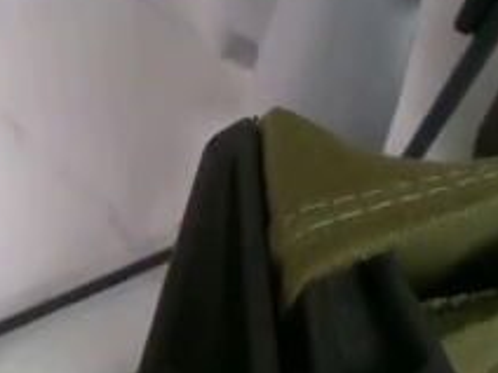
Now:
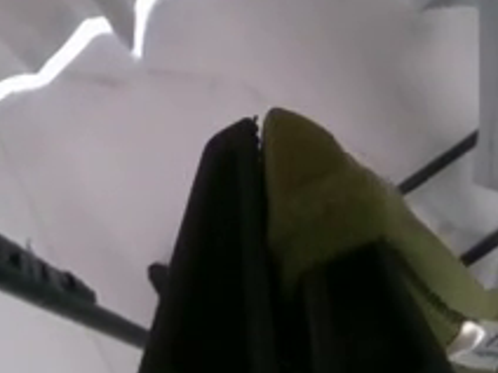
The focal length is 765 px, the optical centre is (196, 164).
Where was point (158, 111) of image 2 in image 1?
out of view
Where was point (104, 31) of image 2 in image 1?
out of view
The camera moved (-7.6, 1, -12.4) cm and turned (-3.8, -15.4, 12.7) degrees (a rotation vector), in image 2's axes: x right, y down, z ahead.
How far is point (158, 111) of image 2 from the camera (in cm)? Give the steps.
In image 1: out of view, so can't triangulate
Depth by eye ≈ 136.8 cm
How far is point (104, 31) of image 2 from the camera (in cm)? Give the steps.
In image 1: out of view, so can't triangulate
Depth by eye ≈ 142.2 cm
